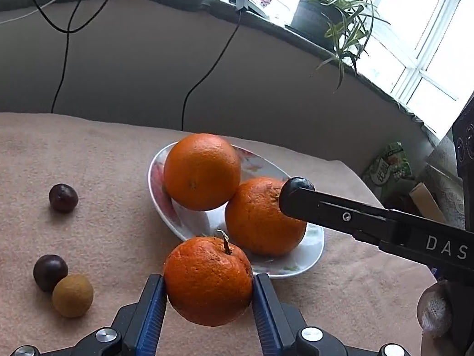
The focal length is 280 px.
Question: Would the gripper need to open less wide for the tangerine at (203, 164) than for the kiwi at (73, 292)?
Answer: no

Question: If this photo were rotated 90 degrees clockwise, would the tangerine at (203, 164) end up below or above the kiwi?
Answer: below

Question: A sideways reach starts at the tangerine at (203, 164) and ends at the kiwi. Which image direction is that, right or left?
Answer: left

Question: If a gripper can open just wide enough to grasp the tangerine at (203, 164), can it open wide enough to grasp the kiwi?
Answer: yes

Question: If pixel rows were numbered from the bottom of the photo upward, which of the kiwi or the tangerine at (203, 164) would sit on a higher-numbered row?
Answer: the tangerine

